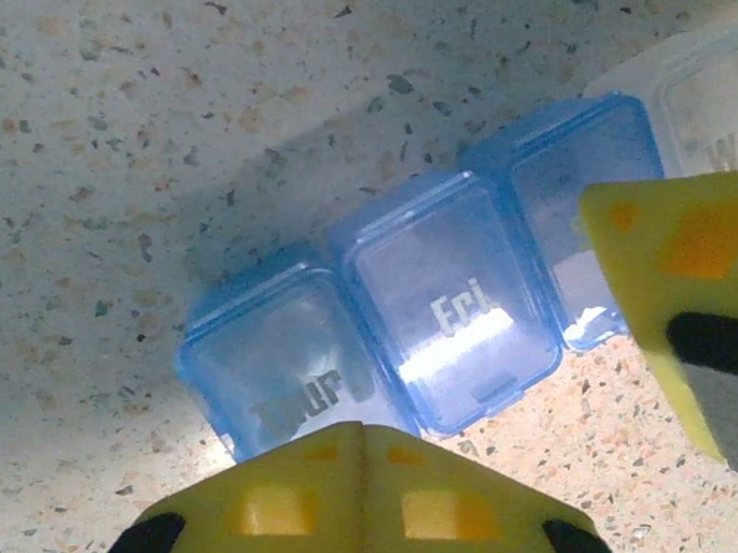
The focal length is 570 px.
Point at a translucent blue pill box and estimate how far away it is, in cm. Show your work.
Pixel: (276, 361)
Opposite edges: (209, 420), (363, 334)
Size in the image = √((363 - 209)² + (420 - 334)²) = 176 px
Real size ≈ 2.8 cm
Depth = focal length × real size / size in the image = 570 × 2.8 / 176 = 9.1 cm
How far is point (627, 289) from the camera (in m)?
0.070
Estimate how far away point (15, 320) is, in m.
0.100
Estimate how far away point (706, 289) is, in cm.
6.0
